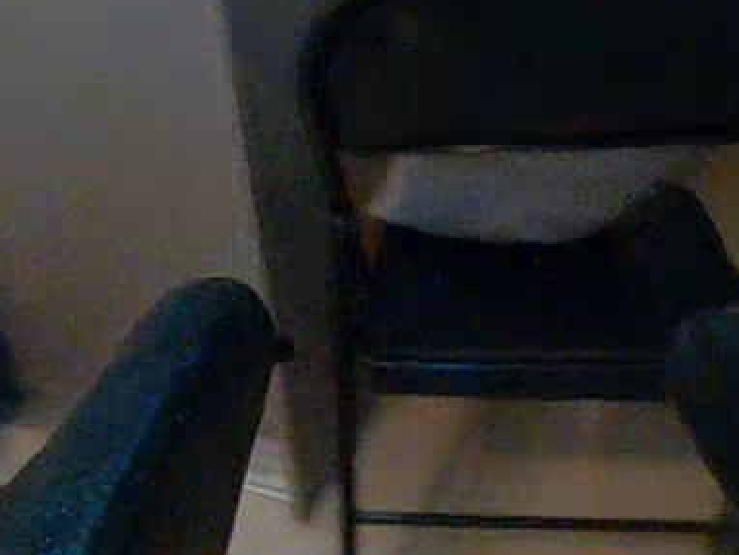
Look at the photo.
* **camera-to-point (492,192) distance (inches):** 30.1
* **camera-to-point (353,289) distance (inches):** 29.1
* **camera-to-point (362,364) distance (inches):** 28.2
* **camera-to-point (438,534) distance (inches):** 38.5
